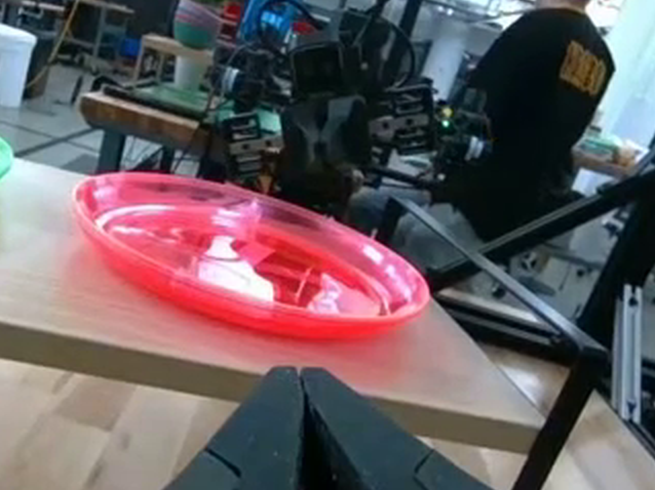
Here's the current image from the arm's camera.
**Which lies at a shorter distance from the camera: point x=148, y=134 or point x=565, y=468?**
point x=565, y=468

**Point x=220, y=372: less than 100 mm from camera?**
nope

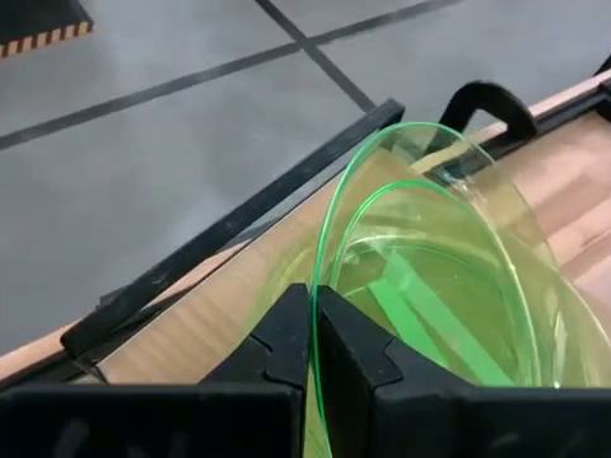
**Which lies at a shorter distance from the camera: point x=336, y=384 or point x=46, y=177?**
point x=336, y=384

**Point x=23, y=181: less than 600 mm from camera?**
nope

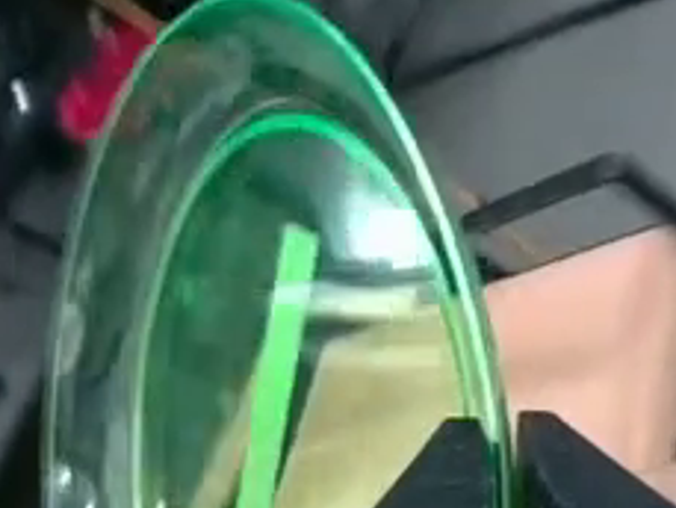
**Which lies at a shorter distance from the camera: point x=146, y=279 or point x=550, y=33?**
point x=146, y=279

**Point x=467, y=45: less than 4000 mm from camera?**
yep

